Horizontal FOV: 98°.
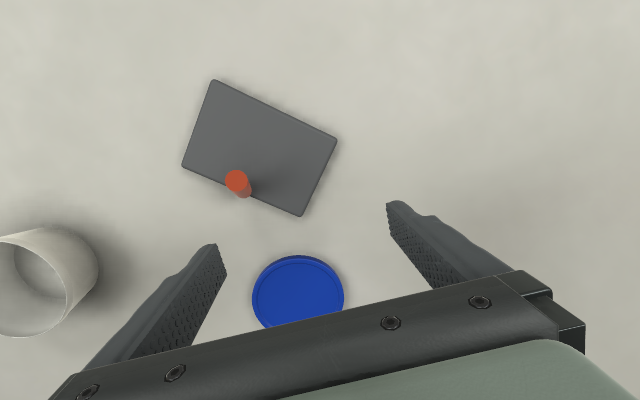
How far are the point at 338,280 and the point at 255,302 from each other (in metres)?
0.096

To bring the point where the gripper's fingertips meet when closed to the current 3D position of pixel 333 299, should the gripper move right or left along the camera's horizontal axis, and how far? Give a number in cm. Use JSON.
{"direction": "right", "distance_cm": 2.5}

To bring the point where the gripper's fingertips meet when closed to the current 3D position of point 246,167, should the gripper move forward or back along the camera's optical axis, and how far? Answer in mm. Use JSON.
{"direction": "forward", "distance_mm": 92}

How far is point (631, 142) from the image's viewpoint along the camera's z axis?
0.989ft

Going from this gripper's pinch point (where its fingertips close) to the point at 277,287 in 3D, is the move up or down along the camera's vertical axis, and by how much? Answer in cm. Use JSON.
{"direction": "down", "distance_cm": 7.2}

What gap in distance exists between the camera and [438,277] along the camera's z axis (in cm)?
11.5

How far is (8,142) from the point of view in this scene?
0.268m

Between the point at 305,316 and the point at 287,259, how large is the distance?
7.5cm

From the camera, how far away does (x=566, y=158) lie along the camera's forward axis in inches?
11.89

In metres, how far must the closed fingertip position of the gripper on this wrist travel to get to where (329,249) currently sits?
0.135

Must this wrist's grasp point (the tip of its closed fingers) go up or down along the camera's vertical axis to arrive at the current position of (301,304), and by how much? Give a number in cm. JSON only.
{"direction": "down", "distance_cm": 9.3}

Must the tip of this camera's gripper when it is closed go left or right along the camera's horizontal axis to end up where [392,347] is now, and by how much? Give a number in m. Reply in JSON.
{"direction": "right", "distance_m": 0.025}

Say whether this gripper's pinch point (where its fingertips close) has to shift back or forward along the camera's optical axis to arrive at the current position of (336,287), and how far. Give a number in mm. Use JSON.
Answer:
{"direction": "forward", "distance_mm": 134}

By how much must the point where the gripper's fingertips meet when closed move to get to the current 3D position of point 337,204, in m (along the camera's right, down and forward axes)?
(0.028, -0.021, 0.117)

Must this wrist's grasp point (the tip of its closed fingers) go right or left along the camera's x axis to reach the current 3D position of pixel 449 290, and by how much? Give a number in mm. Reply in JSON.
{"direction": "right", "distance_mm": 42}

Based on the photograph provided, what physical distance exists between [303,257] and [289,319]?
0.259 ft

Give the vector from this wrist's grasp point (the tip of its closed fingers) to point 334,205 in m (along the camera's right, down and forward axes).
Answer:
(0.025, -0.020, 0.118)

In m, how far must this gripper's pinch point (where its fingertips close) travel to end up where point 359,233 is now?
0.138

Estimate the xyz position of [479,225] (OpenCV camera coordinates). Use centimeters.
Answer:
(17.9, 2.9, 31.7)

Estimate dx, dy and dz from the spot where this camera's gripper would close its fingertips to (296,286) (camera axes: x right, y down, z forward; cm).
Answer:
(-1.7, 7.1, 13.2)
